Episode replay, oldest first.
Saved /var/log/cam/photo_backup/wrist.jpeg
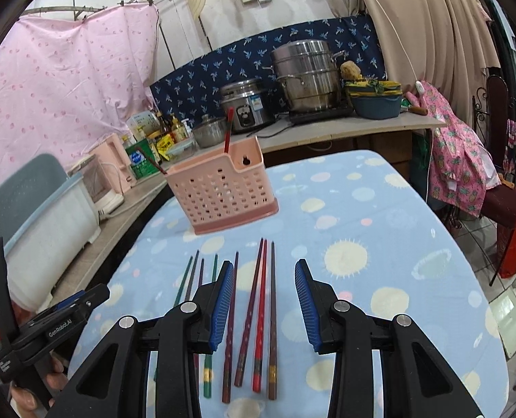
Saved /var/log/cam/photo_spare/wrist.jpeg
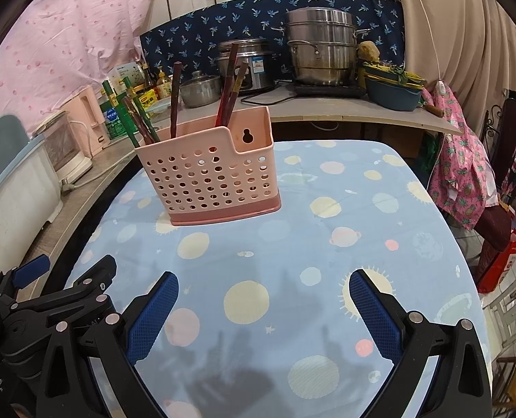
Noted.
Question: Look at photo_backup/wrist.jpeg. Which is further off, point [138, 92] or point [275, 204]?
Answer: Point [138, 92].

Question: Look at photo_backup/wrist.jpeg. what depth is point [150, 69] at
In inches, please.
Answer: Around 41.4 in.

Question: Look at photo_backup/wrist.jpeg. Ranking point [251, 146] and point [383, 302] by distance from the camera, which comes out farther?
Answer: Point [251, 146].

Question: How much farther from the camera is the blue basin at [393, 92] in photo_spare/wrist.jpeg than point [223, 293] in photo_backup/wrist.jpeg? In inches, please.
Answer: 16.7 in.

